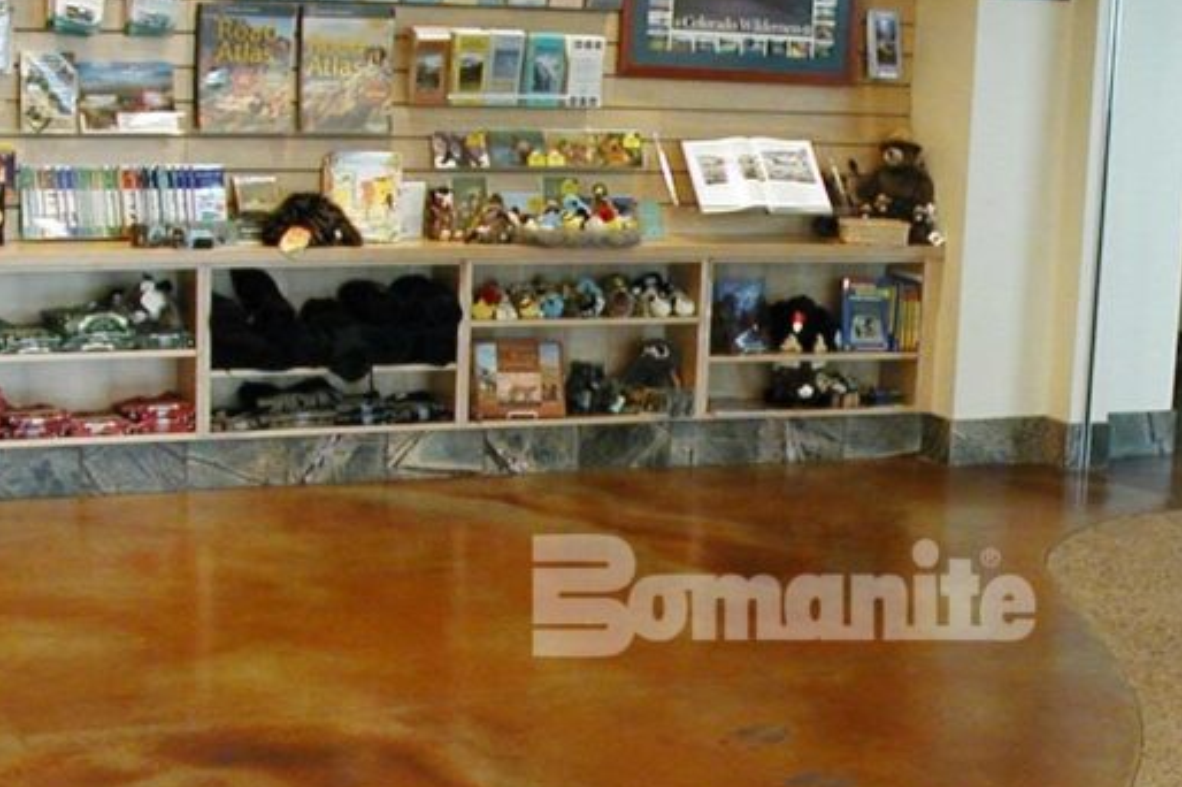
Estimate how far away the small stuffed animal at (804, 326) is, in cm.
962.5
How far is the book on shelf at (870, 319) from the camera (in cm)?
970.3
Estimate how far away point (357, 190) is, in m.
8.83
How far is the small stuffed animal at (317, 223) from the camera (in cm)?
864.1
